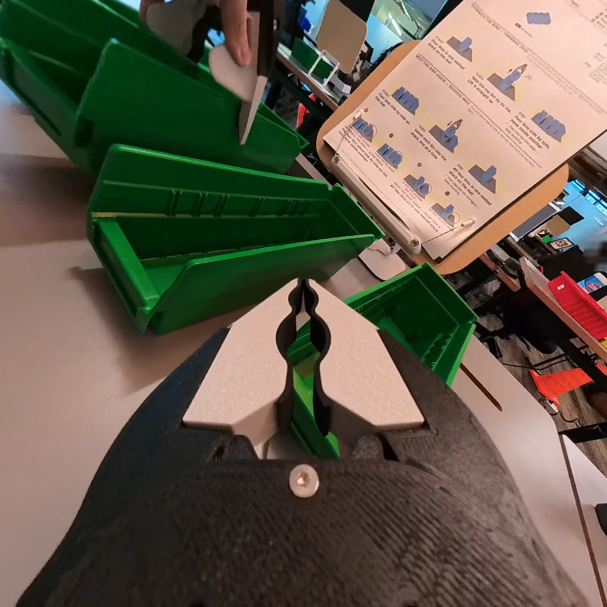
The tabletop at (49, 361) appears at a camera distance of 0.16m.
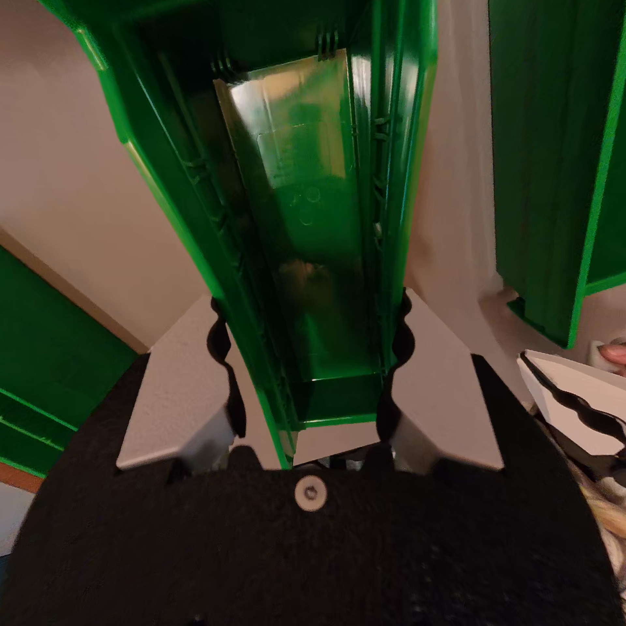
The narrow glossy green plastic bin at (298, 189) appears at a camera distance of 0.16m.
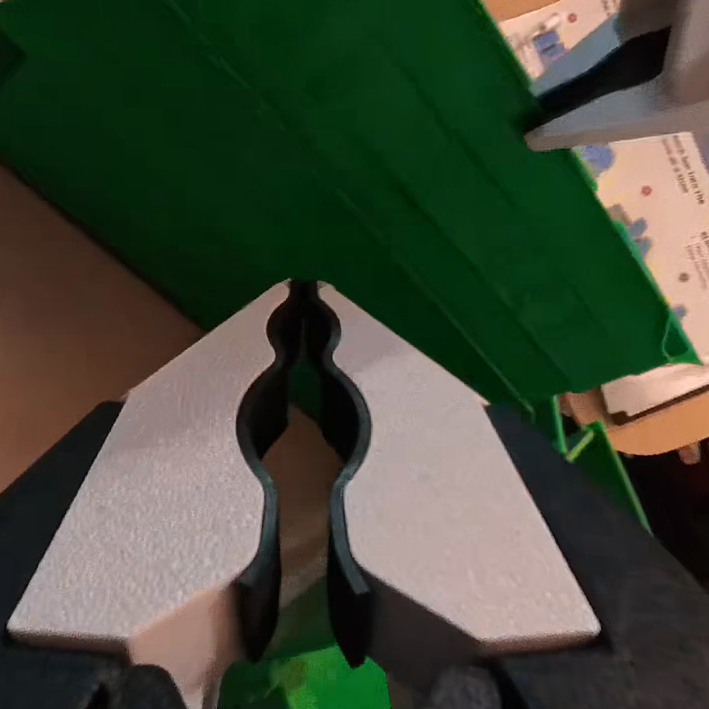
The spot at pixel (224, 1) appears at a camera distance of 0.17m.
